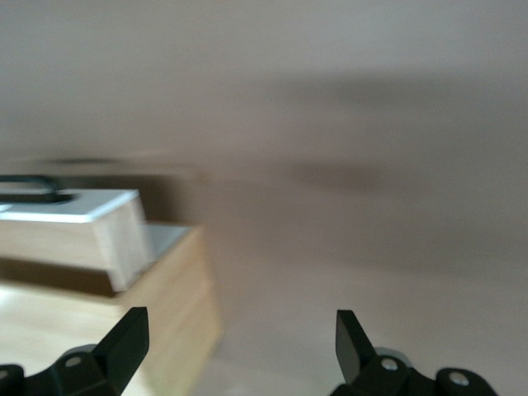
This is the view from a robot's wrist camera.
> Right or left: which way to slide the gripper toward the handle at (52, 195)?
a) right
b) left
b
> Going by the picture from the wrist, should the gripper shift up or shift down to point at the handle at (52, 195)?
a) down
b) up
b
> Robot self-check: advance 0.5 meters in gripper direction; still short of the handle at (52, 195)?
a) No
b) Yes
a
